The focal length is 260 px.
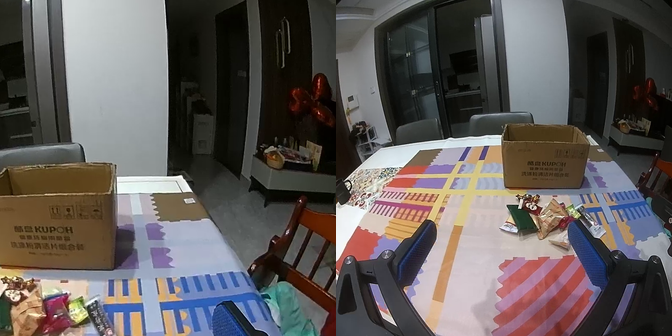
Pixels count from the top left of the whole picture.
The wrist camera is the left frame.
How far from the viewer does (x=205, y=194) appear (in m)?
2.532

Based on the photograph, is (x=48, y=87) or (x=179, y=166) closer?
(x=48, y=87)

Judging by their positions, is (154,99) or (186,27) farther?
(186,27)

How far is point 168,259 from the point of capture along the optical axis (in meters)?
0.459

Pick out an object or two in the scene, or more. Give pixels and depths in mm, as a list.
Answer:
- white stick pack [106,331]: 277 mm
- snacks [51,314]: 274 mm
- cardboard box [51,222]: 363 mm

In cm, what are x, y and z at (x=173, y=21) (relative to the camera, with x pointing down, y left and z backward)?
(-238.4, -23.4, -374.9)

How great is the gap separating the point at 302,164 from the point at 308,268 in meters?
1.088

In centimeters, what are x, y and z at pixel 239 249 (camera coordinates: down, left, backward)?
(53.5, -51.3, -170.2)

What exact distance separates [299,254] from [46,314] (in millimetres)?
604

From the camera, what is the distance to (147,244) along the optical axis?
1.644ft

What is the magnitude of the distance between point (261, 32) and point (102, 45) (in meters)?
1.678

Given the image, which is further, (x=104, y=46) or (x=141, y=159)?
(x=141, y=159)

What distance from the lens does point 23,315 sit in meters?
0.253

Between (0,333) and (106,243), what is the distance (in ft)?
0.719

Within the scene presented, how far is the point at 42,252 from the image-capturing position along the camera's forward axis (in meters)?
0.382

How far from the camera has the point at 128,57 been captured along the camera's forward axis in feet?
4.633

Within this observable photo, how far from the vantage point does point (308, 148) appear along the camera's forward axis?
2444 mm

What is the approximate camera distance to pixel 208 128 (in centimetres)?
371.4
